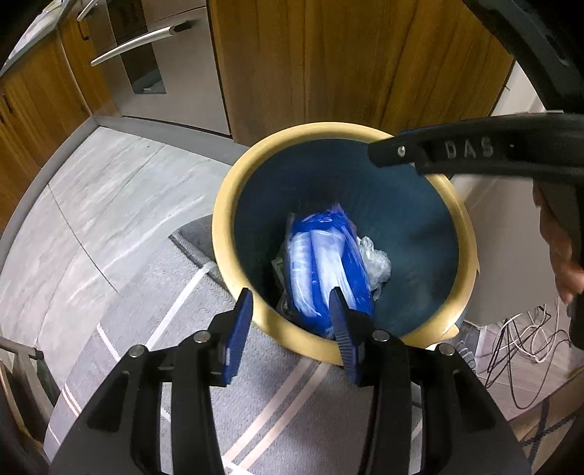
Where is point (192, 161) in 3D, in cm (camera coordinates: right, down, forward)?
(-28.6, -23.1, 59.5)

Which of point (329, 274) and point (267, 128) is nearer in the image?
point (329, 274)

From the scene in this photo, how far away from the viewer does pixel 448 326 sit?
5.33 inches

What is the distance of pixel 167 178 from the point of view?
56.6 cm

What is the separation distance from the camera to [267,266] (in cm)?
32.0

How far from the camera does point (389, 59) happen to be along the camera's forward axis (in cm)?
19.1

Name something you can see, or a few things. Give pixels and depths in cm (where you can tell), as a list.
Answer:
- blue bag (325, 270): 27.8 cm
- grey floor (91, 205)
- shadowed bin (223, 234): 17.4 cm

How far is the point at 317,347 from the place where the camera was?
13.6 cm

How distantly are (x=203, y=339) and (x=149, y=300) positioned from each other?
148 millimetres

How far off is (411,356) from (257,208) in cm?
22.2

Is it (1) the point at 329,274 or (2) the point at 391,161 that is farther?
(1) the point at 329,274

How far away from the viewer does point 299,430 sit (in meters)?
0.131

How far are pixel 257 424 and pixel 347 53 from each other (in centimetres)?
41.1

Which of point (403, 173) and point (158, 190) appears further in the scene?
point (158, 190)

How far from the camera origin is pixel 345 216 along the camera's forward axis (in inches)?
12.17

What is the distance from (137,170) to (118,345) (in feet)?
2.110

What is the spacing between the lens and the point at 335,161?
281 millimetres

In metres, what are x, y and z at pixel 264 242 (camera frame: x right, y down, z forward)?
(-0.034, 0.004, 0.302)
